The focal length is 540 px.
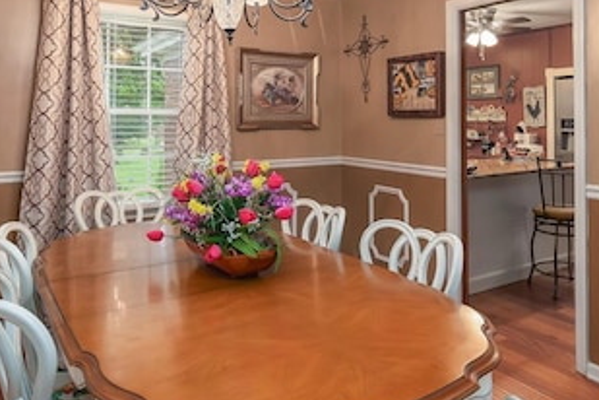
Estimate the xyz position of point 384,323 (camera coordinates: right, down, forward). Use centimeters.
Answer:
(25, 35, 160)

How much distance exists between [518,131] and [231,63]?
379cm

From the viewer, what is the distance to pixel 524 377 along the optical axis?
9.59 feet

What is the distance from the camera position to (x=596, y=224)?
281cm

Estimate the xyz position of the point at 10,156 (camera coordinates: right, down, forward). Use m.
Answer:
(-1.81, -0.29, 3.41)

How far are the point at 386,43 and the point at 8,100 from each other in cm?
266

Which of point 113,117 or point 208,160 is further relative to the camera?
point 113,117

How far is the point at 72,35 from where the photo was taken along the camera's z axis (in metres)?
3.35

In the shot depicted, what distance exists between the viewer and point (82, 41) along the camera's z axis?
3.40m

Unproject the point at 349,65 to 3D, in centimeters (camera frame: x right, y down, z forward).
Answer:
(43, -115, 450)

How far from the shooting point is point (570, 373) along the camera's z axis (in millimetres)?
2976

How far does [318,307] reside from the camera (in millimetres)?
1743

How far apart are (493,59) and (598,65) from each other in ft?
12.8

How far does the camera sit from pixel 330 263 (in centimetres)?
226

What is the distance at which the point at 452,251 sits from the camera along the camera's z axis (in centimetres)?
209

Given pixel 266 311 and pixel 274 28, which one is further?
pixel 274 28

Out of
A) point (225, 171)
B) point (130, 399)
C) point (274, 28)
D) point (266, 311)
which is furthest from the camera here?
point (274, 28)

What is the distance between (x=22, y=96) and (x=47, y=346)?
2.60 meters

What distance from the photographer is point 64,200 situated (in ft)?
11.4

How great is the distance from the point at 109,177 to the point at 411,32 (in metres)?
2.34

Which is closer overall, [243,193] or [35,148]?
[243,193]

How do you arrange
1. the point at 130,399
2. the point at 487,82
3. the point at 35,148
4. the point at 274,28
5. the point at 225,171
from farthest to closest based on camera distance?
the point at 487,82
the point at 274,28
the point at 35,148
the point at 225,171
the point at 130,399

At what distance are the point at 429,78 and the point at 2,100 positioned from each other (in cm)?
278
